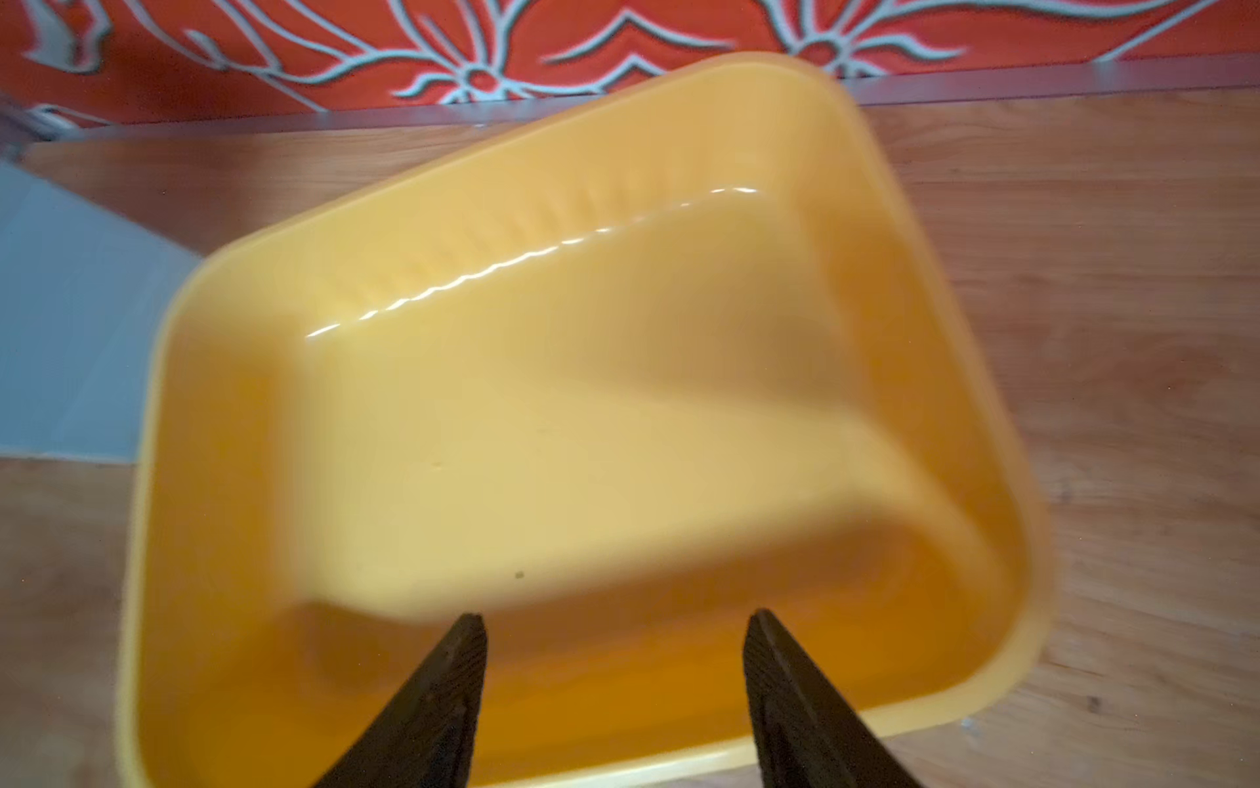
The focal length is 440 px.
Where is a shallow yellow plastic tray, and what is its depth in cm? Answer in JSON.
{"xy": [592, 389], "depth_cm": 24.4}
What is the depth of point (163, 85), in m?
0.379
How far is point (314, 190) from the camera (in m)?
0.343
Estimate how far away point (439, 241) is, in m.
0.255
